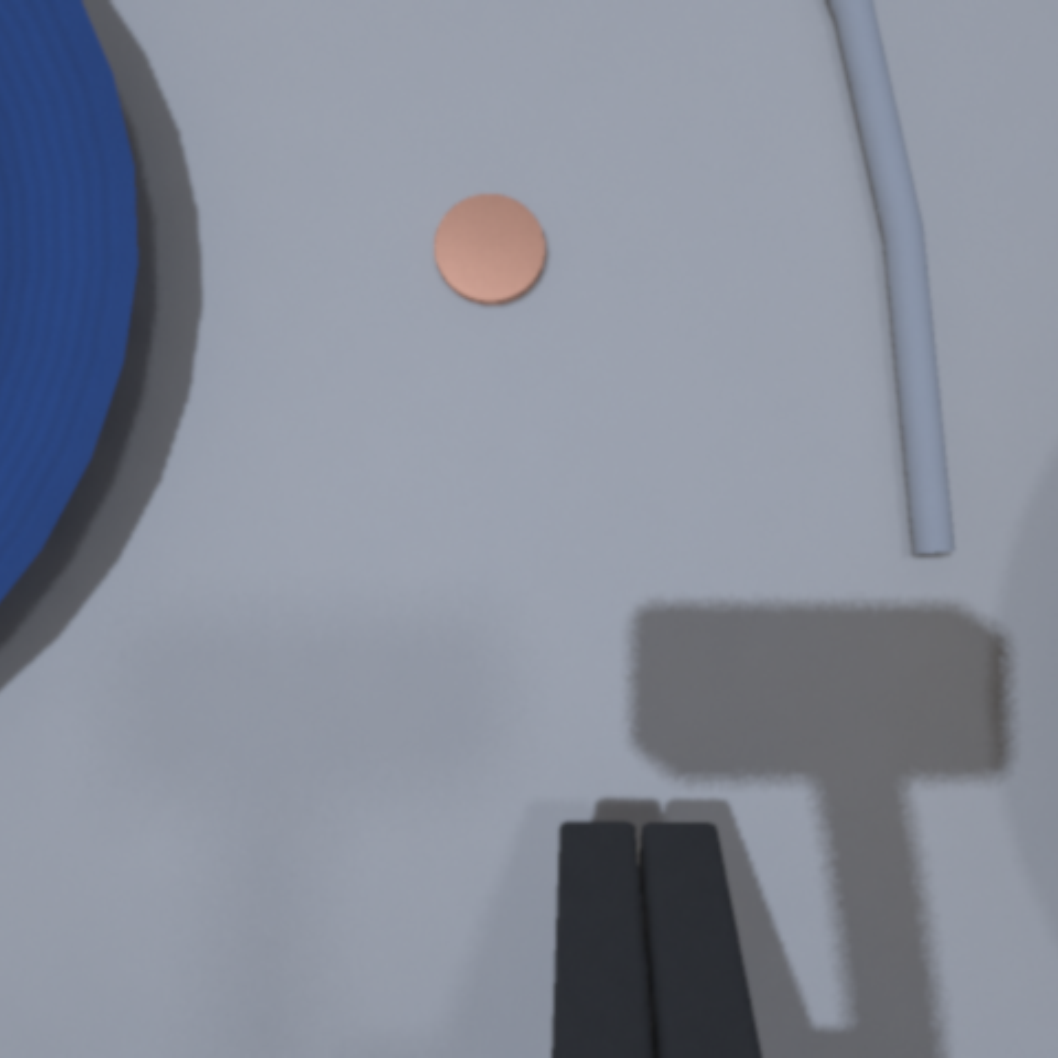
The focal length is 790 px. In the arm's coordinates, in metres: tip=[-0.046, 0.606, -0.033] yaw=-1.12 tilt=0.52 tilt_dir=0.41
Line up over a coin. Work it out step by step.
Coin: pixel (490, 250)
Going straight down, the gripper lands at: (625, 806)
Gap right in the image ≈ -0.025 m
Gap up in the image ≈ 0.095 m
Image right, in the arm's axes = (cos(yaw), sin(yaw)) = (cos(-1.12), sin(-1.12)) = (0.436, -0.900)
Image up, in the arm's axes = (-sin(yaw), cos(yaw)) = (0.900, 0.436)
Move = gap right × image right + gap up × image up = -0.025 × (0.436, -0.900) + 0.095 × (0.900, 0.436) = (0.075, 0.064) m
Goal = tip + move = (-0.046, 0.606) + (0.075, 0.064) = (0.029, 0.670) m
Length of the move = √(0.075² + 0.064²) = 0.099 m
Lined up before the move (within 0.02 m)? 0.099 ≥ 0.02, so no
